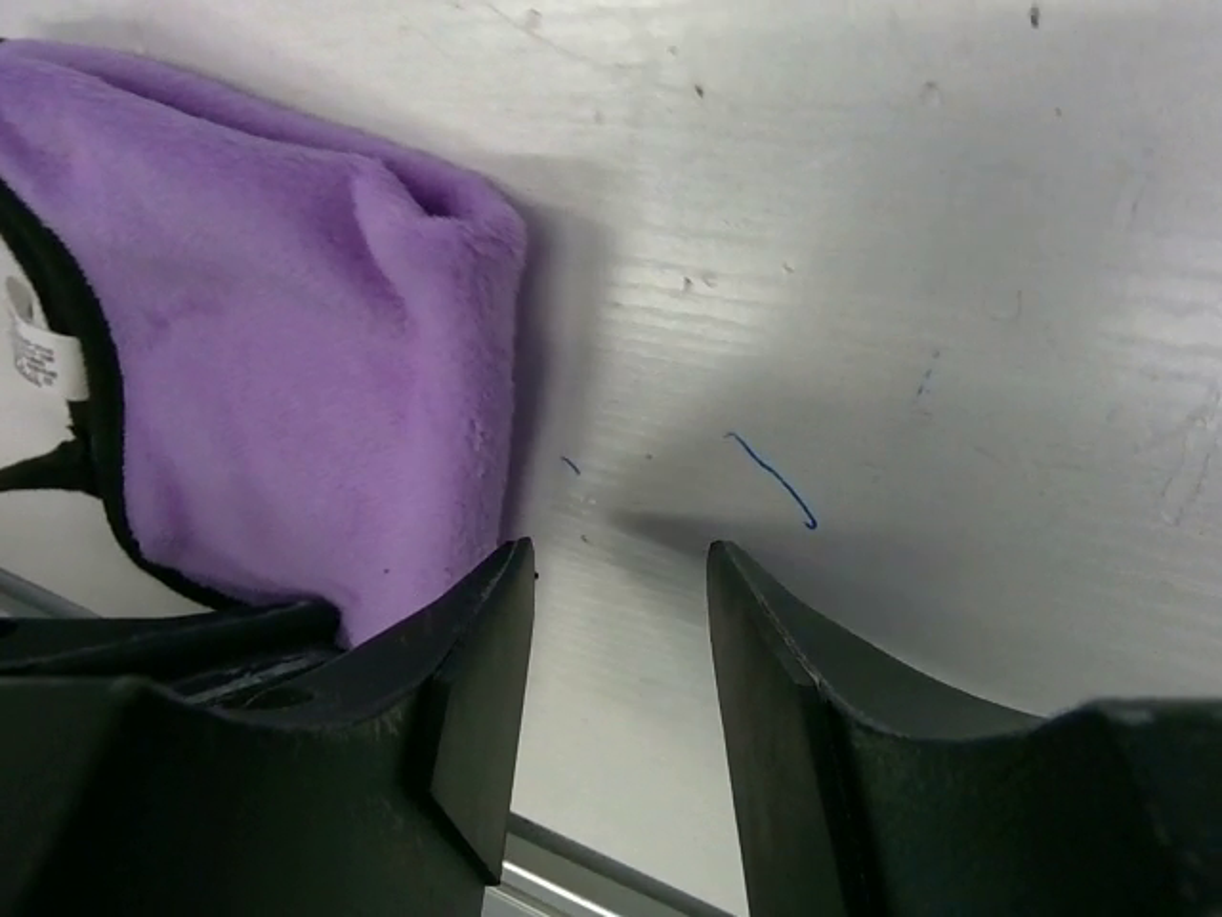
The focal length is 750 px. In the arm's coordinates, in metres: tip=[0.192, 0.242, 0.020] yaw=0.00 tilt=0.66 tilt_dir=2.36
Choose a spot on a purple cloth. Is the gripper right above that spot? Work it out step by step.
Purple cloth: pixel (302, 277)
Spot straight below the gripper: (646, 534)
Offset right in the image ≈ -0.068 m
Offset up in the image ≈ 0.051 m
Image right, in the arm's axes = (cos(yaw), sin(yaw)) = (cos(0.00), sin(0.00)) = (1.000, 0.000)
Image up, in the arm's axes = (-sin(yaw), cos(yaw)) = (0.000, 1.000)
Move = offset right × image right + offset up × image up = -0.068 × (1.000, 0.000) + 0.051 × (0.000, 1.000) = (-0.068, 0.051) m
Goal = tip + move = (0.192, 0.242) + (-0.068, 0.051) = (0.124, 0.293) m
Distance to move = √((-0.068)² + 0.051²) = 0.085 m
Lined up (within 0.02 m)? 0.085 ≥ 0.02, so no
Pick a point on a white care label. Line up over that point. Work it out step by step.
White care label: pixel (48, 358)
Spot straight below the gripper: (646, 534)
Offset right in the image ≈ -0.168 m
Offset up in the image ≈ 0.022 m
Image right, in the arm's axes = (cos(yaw), sin(yaw)) = (cos(0.00), sin(0.00)) = (1.000, 0.000)
Image up, in the arm's axes = (-sin(yaw), cos(yaw)) = (0.000, 1.000)
Move = offset right × image right + offset up × image up = -0.168 × (1.000, 0.000) + 0.022 × (0.000, 1.000) = (-0.168, 0.022) m
Goal = tip + move = (0.192, 0.242) + (-0.168, 0.022) = (0.024, 0.264) m
Distance to move = √((-0.168)² + 0.022²) = 0.169 m
Lined up to begin with (within 0.02 m)? 0.169 ≥ 0.02, so no
